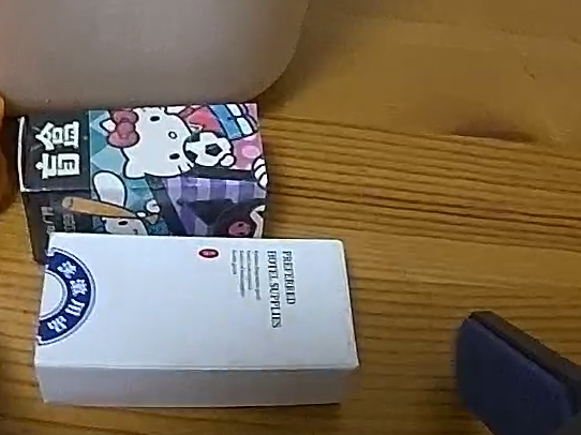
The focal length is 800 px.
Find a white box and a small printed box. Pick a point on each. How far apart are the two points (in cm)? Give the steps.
White box: pixel (147, 321), depth ≈ 14.6 cm
Small printed box: pixel (182, 173), depth ≈ 16.2 cm
Offset in the image plane ≈ 2.8 cm
Depth offset = 16.2 - 14.6 = 1.6 cm
Straight-line distance = sqrt(offset in the image plane^2 + depth offset^2) = sqrt(2.8^2 + 1.6^2) = 3.2 cm
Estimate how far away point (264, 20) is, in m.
0.179
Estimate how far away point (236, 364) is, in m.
0.142
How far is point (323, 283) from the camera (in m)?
0.155
